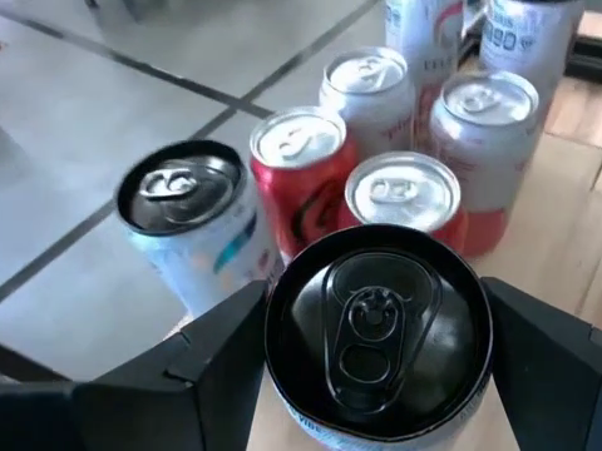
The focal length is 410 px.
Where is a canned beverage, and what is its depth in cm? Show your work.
Pixel: (190, 208)
Edges: (143, 251), (257, 192)
Span in the image = √((257 - 143)² + (251 - 192)²) = 128 px
Physical span ≈ 4.9 cm
Depth = focal length · physical span / span in the image = 410 · 4.9 / 128 = 15.7 cm
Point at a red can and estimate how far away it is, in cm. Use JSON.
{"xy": [304, 150], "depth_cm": 21.7}
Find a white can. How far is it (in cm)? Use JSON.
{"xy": [424, 23], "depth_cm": 28.0}
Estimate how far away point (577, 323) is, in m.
0.077
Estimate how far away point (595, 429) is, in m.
0.063
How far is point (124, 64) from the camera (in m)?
2.555
